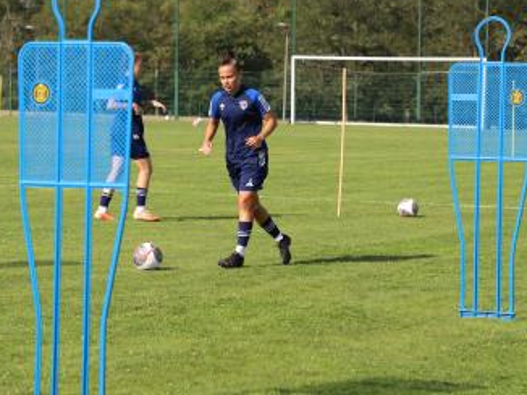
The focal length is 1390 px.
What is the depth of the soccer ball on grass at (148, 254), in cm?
1338.3
